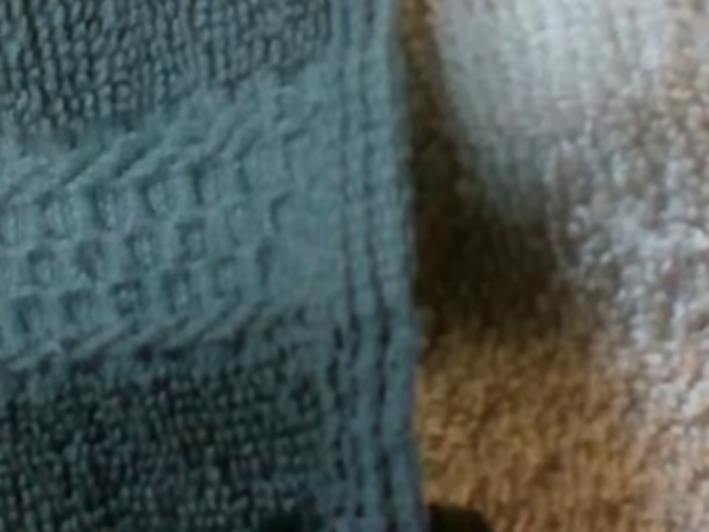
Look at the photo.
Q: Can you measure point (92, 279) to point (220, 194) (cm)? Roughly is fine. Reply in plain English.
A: The real-world distance between point (92, 279) and point (220, 194) is approximately 2 cm.
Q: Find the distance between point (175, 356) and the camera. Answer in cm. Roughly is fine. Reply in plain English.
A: The depth of point (175, 356) is 13 cm.
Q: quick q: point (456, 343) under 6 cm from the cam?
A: no
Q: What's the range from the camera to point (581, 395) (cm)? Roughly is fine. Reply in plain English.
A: The distance from the camera to point (581, 395) comes out to 12 cm.
